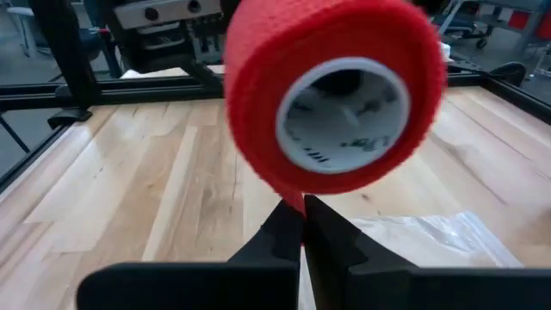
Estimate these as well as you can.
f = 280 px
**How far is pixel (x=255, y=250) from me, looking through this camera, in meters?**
0.06 meters

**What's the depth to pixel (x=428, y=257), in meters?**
0.23 meters

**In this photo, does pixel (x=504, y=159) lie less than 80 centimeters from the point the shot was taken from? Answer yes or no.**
yes

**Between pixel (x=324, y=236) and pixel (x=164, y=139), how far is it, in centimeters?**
36 centimeters

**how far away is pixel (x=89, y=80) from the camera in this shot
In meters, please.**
0.46 meters

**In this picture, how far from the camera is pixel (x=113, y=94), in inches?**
19 inches

